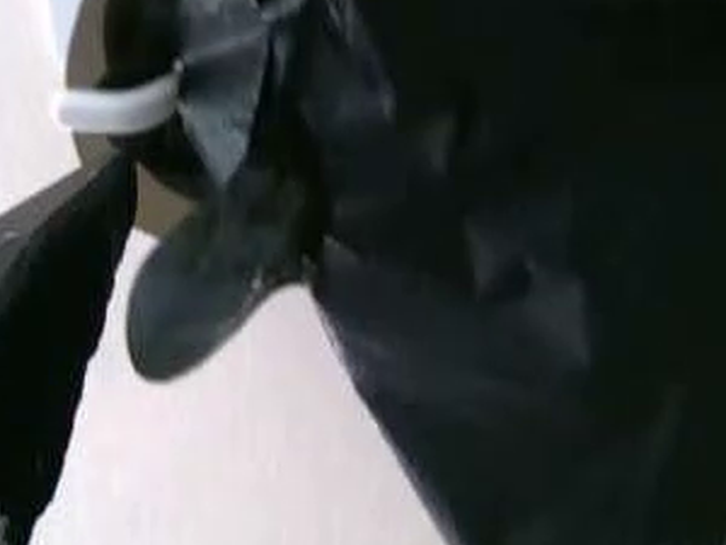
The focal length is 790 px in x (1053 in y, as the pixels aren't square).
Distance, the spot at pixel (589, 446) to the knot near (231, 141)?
8.7 cm

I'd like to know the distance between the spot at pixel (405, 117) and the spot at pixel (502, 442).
5.9 cm

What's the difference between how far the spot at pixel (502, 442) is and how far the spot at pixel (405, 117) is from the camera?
2.7 cm

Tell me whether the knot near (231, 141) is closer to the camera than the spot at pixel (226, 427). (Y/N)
Y

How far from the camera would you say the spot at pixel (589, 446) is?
16.4 cm

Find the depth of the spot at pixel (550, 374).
15.8 cm

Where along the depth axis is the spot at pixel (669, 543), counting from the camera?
16.8 cm

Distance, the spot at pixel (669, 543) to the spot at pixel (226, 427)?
14.5 cm

